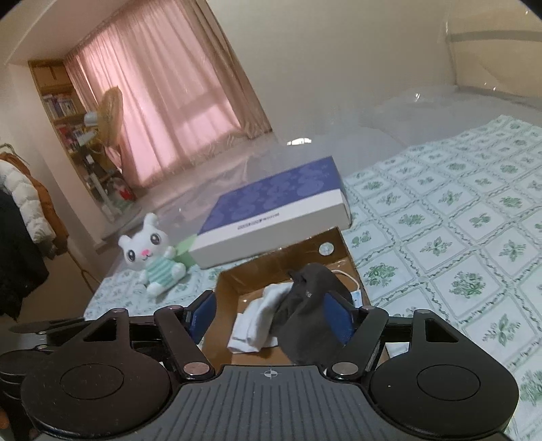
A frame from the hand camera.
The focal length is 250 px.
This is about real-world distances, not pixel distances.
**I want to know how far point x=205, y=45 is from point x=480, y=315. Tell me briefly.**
It's about 2.2 metres.

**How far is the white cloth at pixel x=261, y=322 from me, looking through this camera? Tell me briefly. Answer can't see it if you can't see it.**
Close to 0.3 metres.

